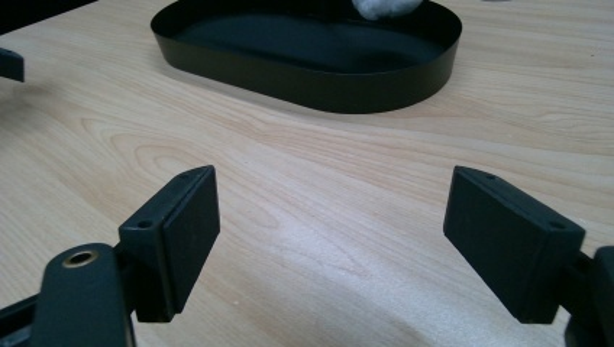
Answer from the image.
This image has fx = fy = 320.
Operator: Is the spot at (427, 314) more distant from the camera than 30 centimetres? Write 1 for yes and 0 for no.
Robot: 0
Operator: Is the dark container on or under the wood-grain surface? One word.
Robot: On
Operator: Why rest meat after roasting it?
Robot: Resting helps the meat keep more of its juices when it is cut.
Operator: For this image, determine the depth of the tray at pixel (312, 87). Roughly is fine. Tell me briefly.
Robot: Looks like 22 centimetres.
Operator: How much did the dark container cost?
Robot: The photo can't tell me that.
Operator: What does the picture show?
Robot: A black gripper's two fingers are open above a light wood-grain surface, with a dark rounded container and part of a pale object beyond them.
